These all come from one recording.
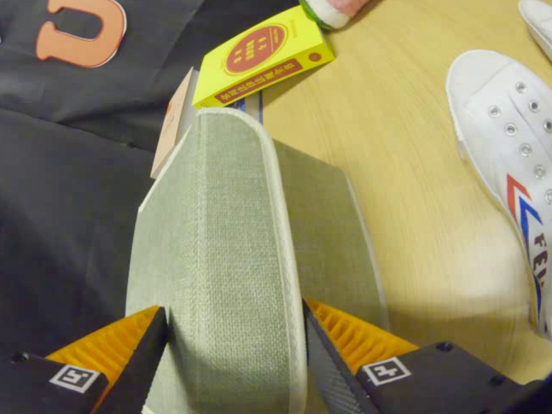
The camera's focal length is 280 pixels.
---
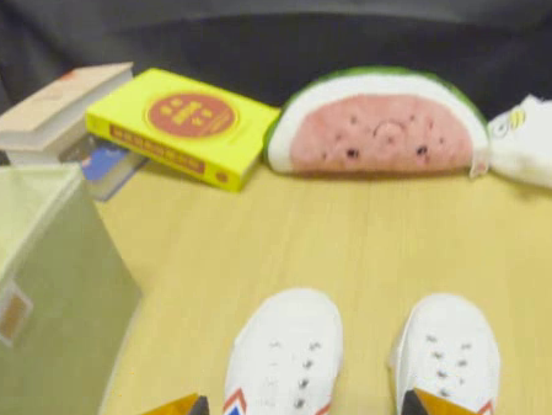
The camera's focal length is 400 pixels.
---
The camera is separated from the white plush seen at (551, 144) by 42 centimeters.
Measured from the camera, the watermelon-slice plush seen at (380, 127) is 48 centimeters away.
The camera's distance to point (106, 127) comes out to 54 centimeters.
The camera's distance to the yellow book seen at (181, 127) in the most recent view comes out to 55 centimeters.
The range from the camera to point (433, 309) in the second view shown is 28 centimeters.
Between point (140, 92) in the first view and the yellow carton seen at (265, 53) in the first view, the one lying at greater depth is point (140, 92) in the first view.
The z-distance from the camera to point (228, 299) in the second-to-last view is 12 centimeters.
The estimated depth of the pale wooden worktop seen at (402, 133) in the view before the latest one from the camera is 26 centimeters.
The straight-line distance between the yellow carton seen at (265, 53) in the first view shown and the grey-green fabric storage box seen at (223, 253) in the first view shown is 41 centimeters.
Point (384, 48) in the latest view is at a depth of 68 centimeters.
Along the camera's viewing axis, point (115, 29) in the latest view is 74 centimeters out.
